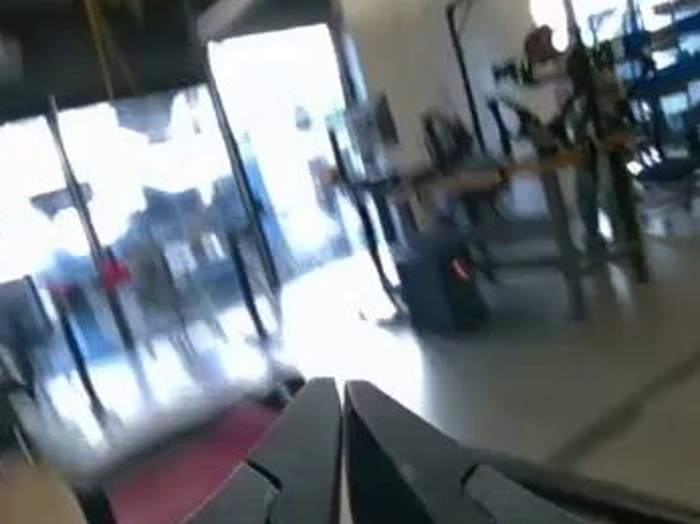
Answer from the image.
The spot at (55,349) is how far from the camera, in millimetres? about 4039mm
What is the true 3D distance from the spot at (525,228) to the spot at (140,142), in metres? about 2.527m
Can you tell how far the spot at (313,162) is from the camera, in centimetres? about 473.8cm
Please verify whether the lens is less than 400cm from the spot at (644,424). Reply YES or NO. YES
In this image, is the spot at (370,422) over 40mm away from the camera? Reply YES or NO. YES
